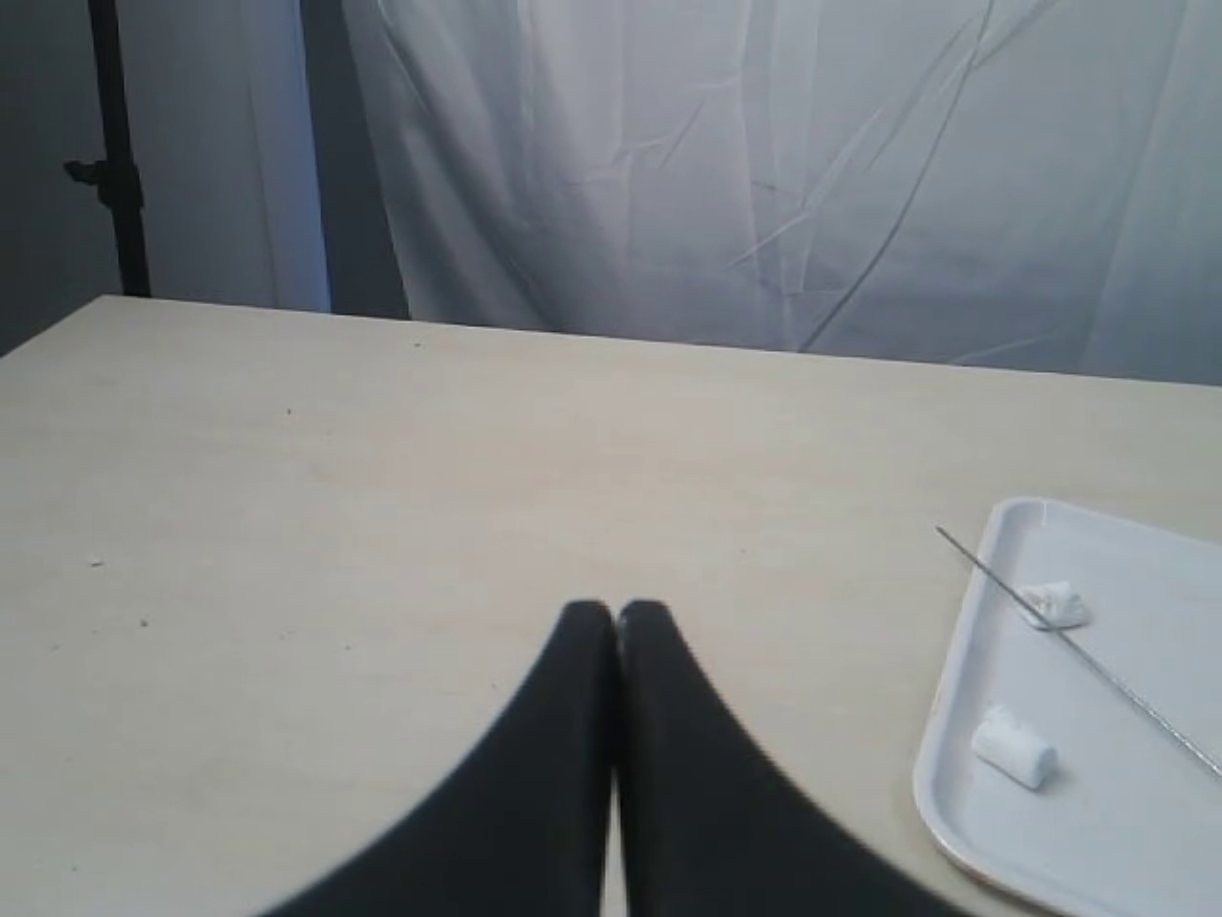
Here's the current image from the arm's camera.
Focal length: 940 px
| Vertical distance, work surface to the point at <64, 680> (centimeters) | 0.0 |
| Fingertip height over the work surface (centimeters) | 19.3 |
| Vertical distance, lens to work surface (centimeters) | 27.7 |
